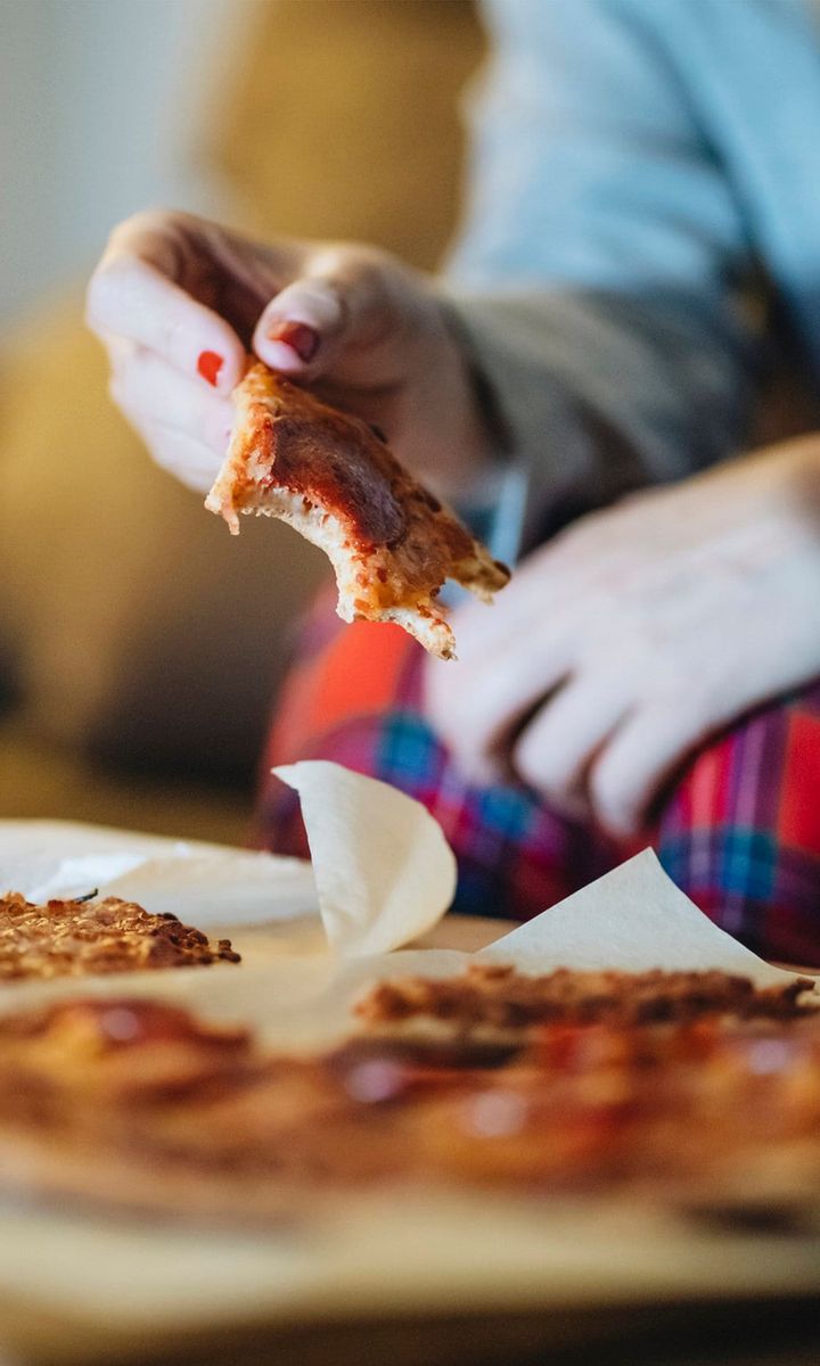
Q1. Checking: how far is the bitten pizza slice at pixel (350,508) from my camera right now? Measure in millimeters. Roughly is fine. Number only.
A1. 556

